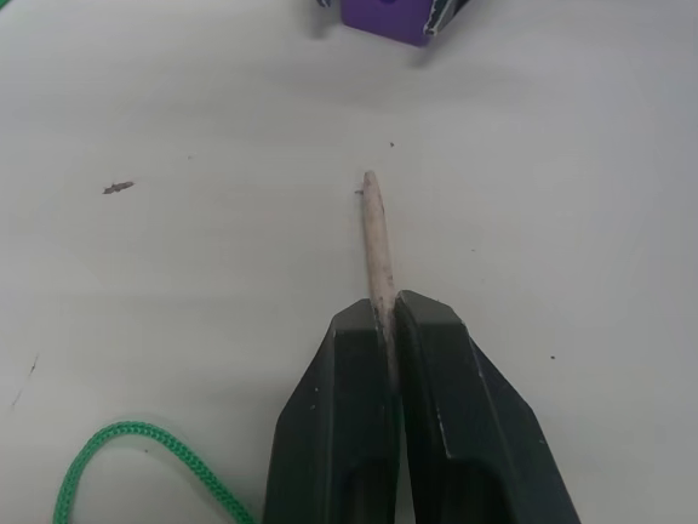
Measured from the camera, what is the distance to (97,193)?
117 millimetres

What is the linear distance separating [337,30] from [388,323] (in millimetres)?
101

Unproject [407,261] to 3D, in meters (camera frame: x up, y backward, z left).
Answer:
(0.000, -0.106, -0.013)

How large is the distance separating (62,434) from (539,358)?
0.093m

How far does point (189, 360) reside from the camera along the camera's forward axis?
94 mm

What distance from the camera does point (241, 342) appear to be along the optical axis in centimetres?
9.6

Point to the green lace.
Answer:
(79,465)

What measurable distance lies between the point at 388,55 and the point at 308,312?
0.088 meters

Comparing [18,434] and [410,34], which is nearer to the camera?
[18,434]

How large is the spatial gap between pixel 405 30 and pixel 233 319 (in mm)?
101

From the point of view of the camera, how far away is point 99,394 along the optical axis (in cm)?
9.1

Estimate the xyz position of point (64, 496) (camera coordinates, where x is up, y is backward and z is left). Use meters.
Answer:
(-0.041, -0.082, 0.050)

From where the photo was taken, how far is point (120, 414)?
89 mm

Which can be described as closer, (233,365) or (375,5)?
(233,365)

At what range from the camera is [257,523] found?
0.081 meters

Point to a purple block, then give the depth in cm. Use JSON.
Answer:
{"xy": [385, 4], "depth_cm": 13.9}

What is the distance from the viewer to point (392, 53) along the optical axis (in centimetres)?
14.4

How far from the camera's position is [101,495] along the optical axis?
8.3 centimetres
